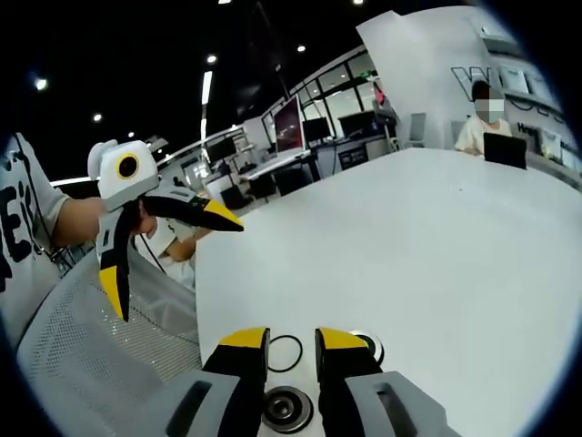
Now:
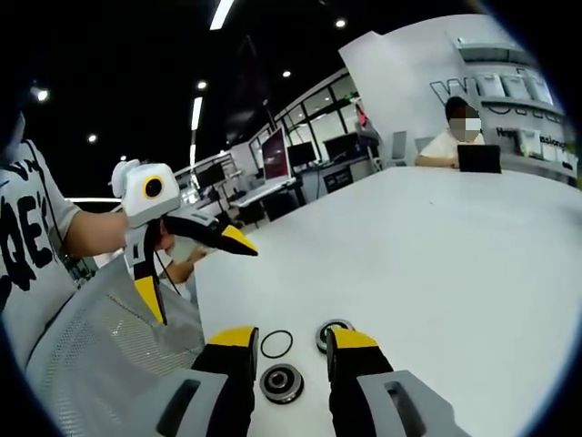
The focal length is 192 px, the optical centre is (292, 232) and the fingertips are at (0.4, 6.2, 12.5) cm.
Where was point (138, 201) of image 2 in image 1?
[112, 183]
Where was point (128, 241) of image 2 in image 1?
[102, 227]
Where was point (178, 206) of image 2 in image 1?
[157, 184]
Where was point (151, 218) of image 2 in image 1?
[127, 199]
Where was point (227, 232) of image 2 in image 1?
[210, 207]
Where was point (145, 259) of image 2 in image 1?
[114, 247]
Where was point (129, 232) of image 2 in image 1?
[105, 217]
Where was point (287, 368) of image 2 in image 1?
[294, 393]
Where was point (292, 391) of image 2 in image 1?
[299, 423]
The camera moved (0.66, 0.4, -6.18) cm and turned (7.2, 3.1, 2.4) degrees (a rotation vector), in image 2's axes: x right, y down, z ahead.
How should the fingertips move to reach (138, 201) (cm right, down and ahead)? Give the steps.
Match in image 1: (112, 183)
Lens distortion: too large to triangulate
Depth by eye: about 16.9 cm
Right of the camera: about -18.0 cm
Down from the camera: about -3.6 cm
From the fingertips = (right, down, depth) - fingertips = (-18.0, -3.6, 16.9) - (0.4, 6.2, 12.5) = (-18.4, -9.8, 4.4) cm
If I closed now, would that point be between the fingertips? no
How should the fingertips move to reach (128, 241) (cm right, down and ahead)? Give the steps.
Match in image 1: (102, 227)
Lens distortion: too large to triangulate
Depth by eye: about 16.3 cm
Right of the camera: about -19.1 cm
Down from the camera: about 1.1 cm
From the fingertips = (right, down, depth) - fingertips = (-19.1, 1.1, 16.3) - (0.4, 6.2, 12.5) = (-19.5, -5.1, 3.8) cm
If I closed now, would that point be between the fingertips? no
